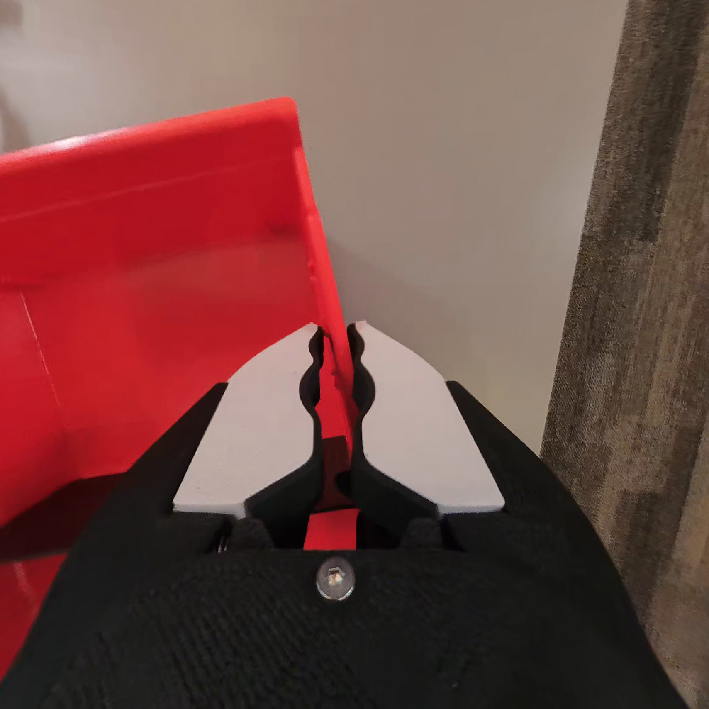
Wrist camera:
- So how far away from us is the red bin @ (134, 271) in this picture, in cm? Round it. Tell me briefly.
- The red bin @ (134, 271) sits about 20 centimeters away.
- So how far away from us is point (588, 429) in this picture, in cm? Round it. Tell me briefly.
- Point (588, 429) sits about 103 centimeters away.
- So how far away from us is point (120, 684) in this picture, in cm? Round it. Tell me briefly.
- Point (120, 684) sits about 4 centimeters away.
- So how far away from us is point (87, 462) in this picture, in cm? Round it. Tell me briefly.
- Point (87, 462) sits about 22 centimeters away.
